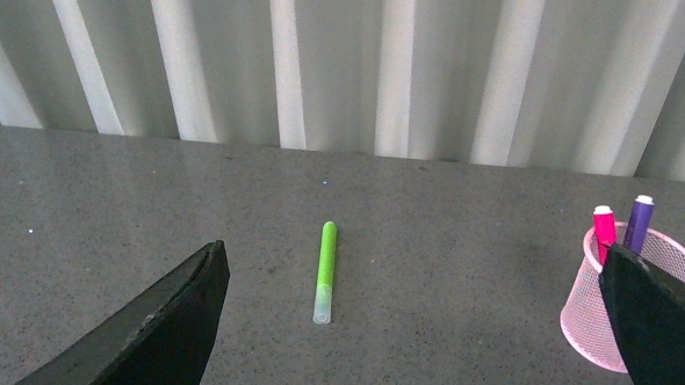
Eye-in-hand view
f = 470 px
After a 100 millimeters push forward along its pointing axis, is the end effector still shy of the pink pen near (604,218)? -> Yes.
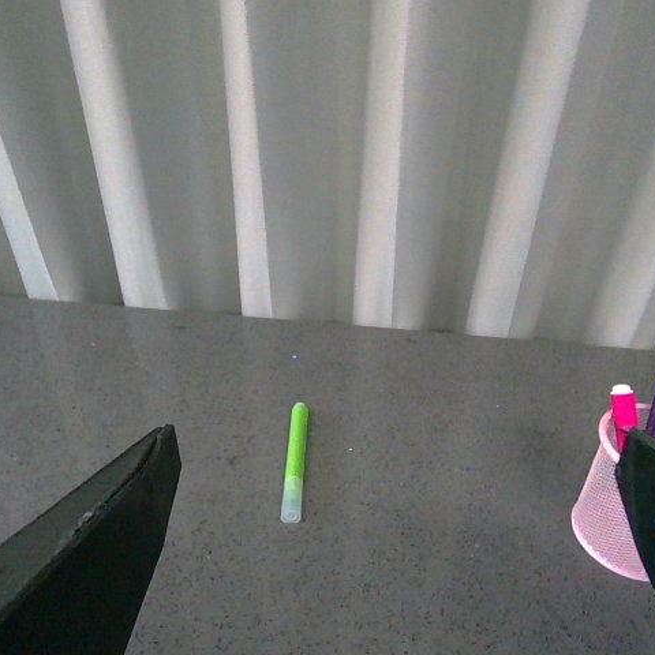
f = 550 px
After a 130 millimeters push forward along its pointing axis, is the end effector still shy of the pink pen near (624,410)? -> Yes.
